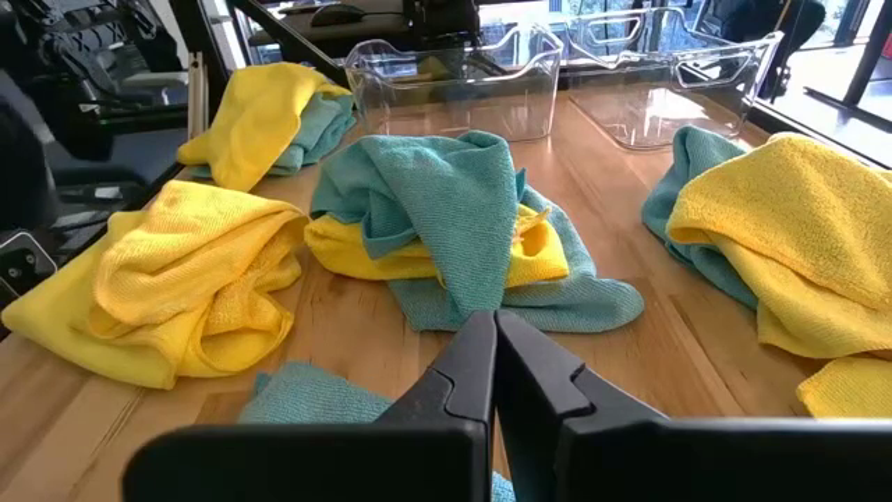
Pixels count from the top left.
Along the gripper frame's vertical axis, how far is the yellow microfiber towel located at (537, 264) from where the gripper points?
down: 51 mm
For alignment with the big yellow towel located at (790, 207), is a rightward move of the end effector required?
yes
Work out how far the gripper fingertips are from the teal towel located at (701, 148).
345 mm
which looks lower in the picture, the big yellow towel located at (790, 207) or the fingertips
the fingertips
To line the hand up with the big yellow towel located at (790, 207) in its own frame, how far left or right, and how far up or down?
right: 210 mm, then down: 21 mm
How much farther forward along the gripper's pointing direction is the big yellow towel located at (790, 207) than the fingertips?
192 mm
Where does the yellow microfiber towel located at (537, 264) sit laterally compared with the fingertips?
right: 40 mm
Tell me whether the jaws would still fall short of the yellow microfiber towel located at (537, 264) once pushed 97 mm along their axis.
yes
